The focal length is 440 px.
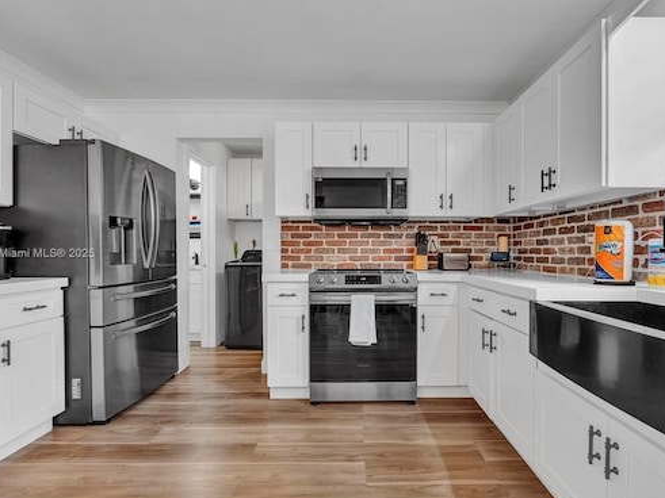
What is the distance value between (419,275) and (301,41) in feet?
5.82

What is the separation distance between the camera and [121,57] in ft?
10.3

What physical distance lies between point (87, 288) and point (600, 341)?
2.80m

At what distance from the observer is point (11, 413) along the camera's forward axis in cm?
240

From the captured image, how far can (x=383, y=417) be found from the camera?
113 inches

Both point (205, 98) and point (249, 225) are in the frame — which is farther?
point (249, 225)

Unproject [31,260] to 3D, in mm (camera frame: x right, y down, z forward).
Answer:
(-1866, 74, 2841)

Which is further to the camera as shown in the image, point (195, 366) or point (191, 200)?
point (191, 200)

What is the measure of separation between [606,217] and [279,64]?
2.36m

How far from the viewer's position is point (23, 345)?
2.50m

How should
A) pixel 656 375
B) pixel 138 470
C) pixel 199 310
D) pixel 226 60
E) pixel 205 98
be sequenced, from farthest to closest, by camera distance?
1. pixel 199 310
2. pixel 205 98
3. pixel 226 60
4. pixel 138 470
5. pixel 656 375

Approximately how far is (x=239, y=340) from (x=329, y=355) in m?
2.05

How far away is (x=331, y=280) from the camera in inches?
124

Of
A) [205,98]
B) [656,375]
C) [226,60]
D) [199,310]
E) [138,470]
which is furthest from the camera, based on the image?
[199,310]

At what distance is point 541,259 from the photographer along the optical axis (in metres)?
3.30

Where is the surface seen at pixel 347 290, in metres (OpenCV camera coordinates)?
(0.11, 0.30, 3.15)

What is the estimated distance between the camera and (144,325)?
3272mm

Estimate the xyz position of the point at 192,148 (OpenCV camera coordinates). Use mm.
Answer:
(-1370, -995, 4443)

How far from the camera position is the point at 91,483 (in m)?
2.13

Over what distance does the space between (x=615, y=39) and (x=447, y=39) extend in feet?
3.41

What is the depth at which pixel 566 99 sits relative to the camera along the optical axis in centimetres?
228

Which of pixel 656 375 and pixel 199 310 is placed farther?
pixel 199 310

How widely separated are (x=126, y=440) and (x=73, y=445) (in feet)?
0.89
